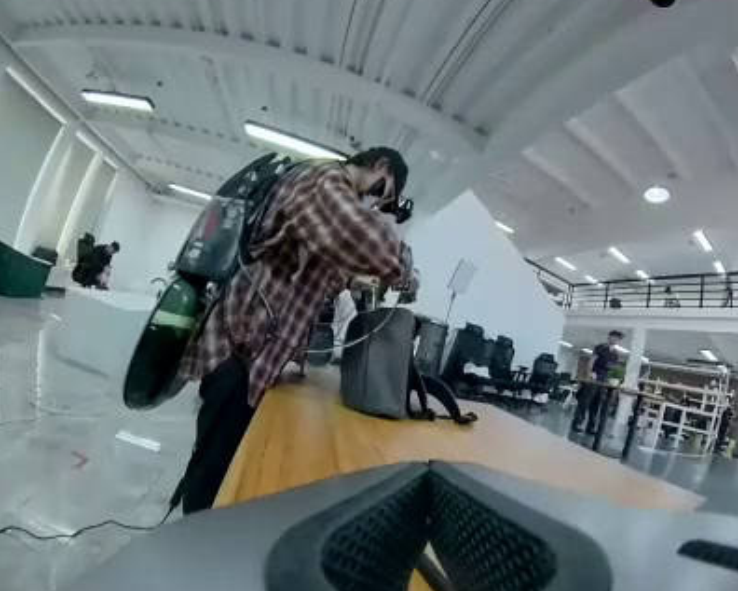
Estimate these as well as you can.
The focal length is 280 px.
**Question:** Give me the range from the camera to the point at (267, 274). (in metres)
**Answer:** That's 0.734 m.

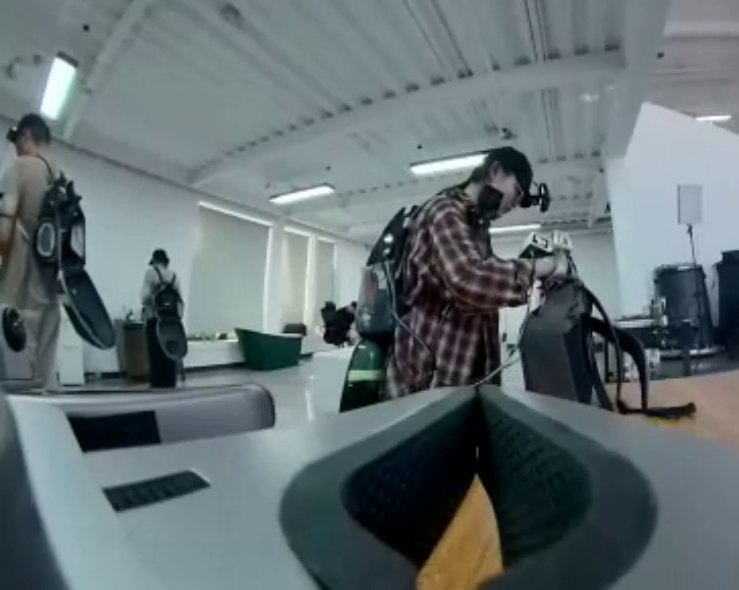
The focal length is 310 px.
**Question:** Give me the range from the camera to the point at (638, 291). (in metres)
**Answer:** That's 2.444 m.

